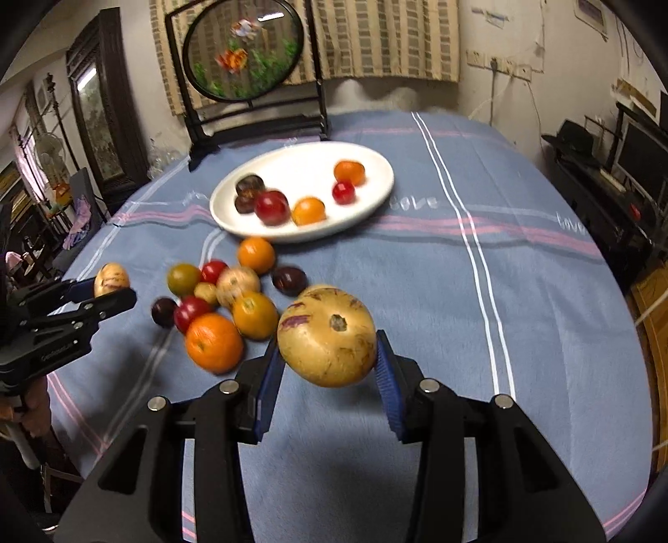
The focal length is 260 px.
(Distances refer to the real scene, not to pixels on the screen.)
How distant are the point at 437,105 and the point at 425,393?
124.6cm

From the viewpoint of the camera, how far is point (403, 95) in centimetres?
92.1

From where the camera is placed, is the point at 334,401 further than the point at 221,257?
No

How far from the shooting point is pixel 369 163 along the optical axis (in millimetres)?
364

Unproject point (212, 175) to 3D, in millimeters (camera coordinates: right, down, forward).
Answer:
(-242, -200, 462)

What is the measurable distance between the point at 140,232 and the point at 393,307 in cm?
43.3

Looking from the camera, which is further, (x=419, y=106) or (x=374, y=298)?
(x=419, y=106)

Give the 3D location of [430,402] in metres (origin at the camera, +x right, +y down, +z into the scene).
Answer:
(0.031, 0.040, 0.067)

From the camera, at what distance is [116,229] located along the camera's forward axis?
1.273ft

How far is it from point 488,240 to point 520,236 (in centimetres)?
4.7

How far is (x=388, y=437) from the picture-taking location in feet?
0.469

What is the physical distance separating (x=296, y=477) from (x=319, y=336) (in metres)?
0.117

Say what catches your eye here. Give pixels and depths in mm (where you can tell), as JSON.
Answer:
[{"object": "blue striped cloth", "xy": [522, 313], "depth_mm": 185}, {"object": "dark stand", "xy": [246, 50]}, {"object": "white plate", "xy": [376, 165], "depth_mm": 351}]

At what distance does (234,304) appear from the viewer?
215 millimetres

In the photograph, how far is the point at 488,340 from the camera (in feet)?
0.583

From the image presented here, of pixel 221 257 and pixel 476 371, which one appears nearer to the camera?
pixel 476 371

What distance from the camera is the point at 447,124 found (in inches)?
19.81

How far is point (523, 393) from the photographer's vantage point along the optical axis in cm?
13.7
